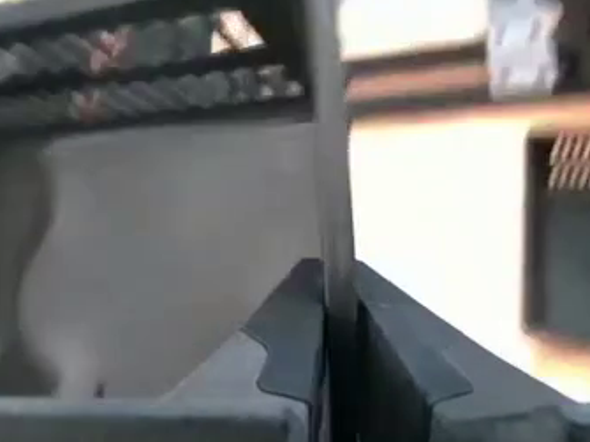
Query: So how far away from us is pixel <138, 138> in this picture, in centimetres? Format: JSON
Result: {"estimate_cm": 17.8}
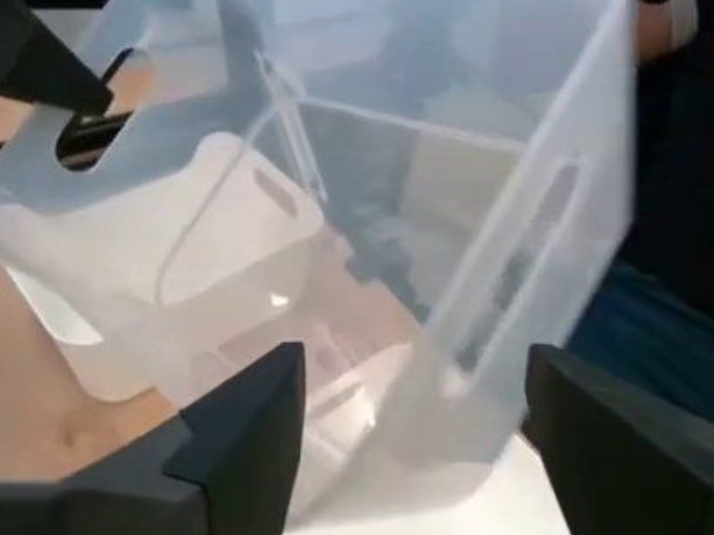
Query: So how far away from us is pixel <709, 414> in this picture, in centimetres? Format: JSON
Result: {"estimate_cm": 61.8}
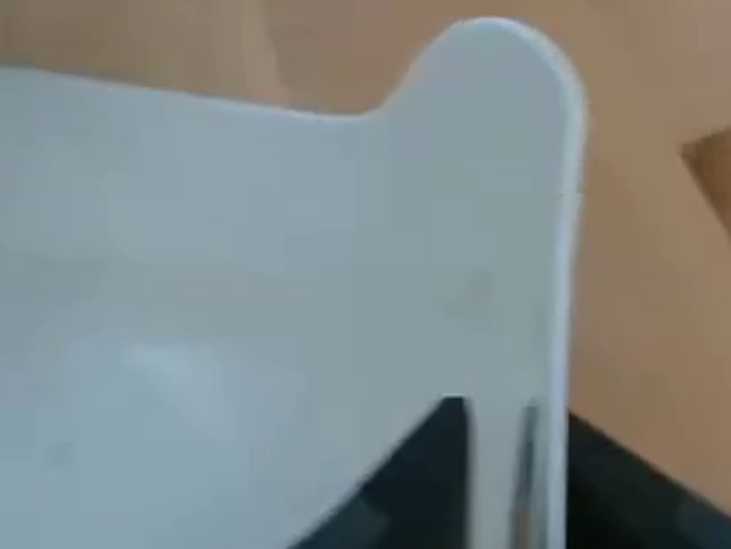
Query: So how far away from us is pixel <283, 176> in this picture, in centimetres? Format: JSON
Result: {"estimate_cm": 17.6}
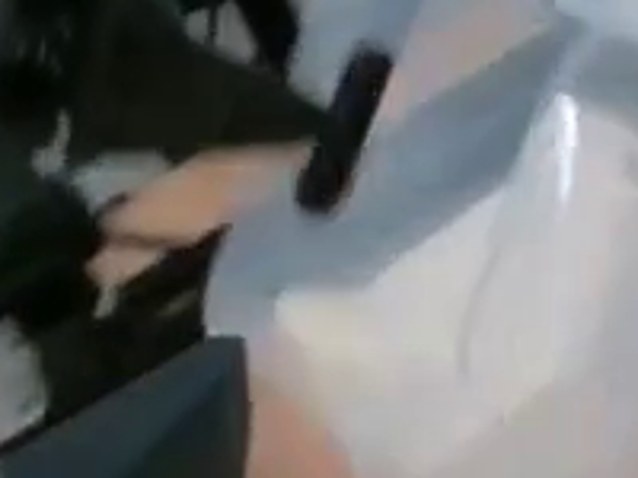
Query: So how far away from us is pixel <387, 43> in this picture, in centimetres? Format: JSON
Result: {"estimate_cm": 31.0}
